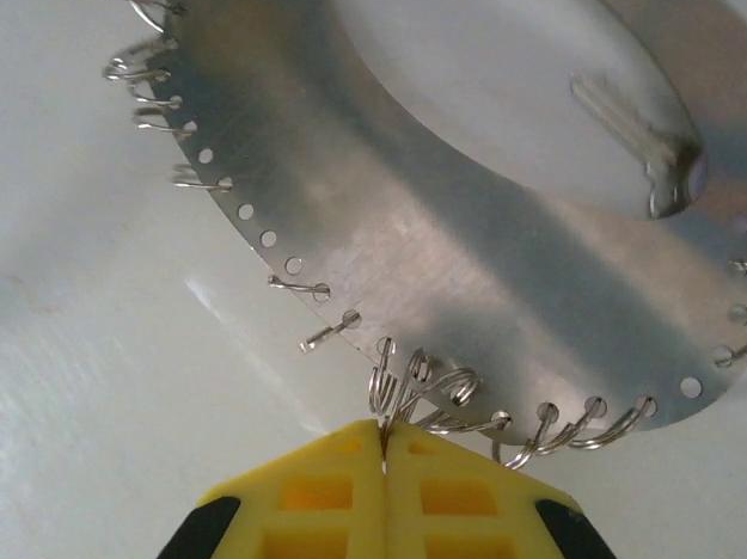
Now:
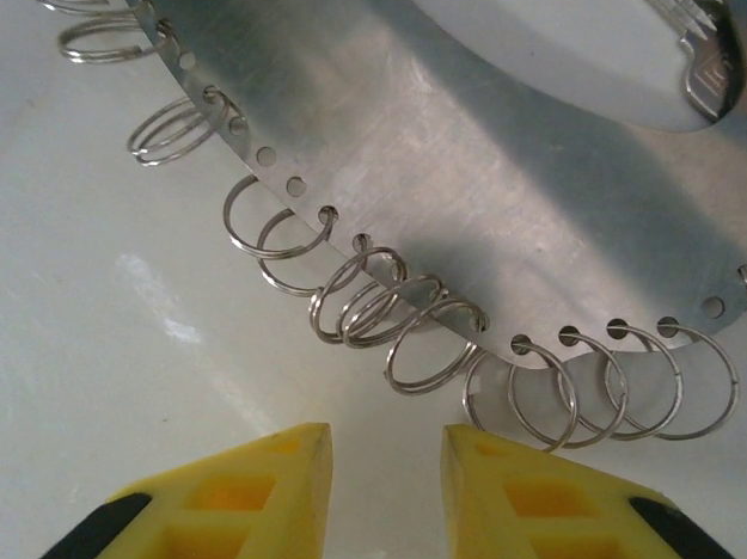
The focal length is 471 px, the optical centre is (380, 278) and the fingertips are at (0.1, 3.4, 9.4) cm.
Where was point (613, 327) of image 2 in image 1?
[591, 405]
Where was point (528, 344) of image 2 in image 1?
[507, 420]
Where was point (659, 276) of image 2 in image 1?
[633, 356]
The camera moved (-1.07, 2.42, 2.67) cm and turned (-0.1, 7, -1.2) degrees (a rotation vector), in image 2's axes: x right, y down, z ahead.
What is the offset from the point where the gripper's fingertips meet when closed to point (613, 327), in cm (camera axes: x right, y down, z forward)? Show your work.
In image 1: (591, 405)
Lens distortion: small
With the camera's turn undone = (591, 405) rotated by (0.1, -7, 1.2) degrees = (523, 402)
Parallax in x = 523 - 613 = -90 px
Pixels from centre = 523 - 380 = 143 px
Depth = (focal length × move right - pixels from centre × move ahead) / parallax = (471 × (-1.07) - 143 × 2.67) / (-90) = (-503.97 - 381.81) / (-90) = -885.78 / (-90) = 9.8 cm
Right of the camera = (x - centre x) × depth / focal length = (613 - 380) × 9.8 / 471 = 4.8 cm
Down from the camera = (y - centre y) × depth / focal length = (327 - 278) × 9.8 / 471 = 1.0 cm
From the fingertips = (right, down, depth) - fingertips = (4.8, 1.0, 9.8) - (0.1, 3.4, 9.4) = (4.7, -2.4, 0.4) cm
Between the fingers? no
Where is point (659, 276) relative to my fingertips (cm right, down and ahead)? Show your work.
In image 1: (633, 356)
Lens distortion: small
With the camera's turn undone = (633, 356) rotated by (0.1, -7, 1.2) degrees = (561, 355)
Parallax in x = 561 - 659 = -98 px
Pixels from centre = 561 - 380 = 181 px
Depth = (focal length × move right - pixels from centre × move ahead) / parallax = (471 × (-1.07) - 181 × 2.67) / (-98) = (-503.97 - 483.27) / (-98) = -987.24 / (-98) = 10.1 cm
Right of the camera = (x - centre x) × depth / focal length = (659 - 380) × 10.1 / 471 = 6.0 cm
Down from the camera = (y - centre y) × depth / focal length = (276 - 278) × 10.1 / 471 = 0.0 cm
From the fingertips = (right, down, depth) - fingertips = (6.0, 0.0, 10.1) - (0.1, 3.4, 9.4) = (5.9, -3.4, 0.7) cm
Between the fingers? no
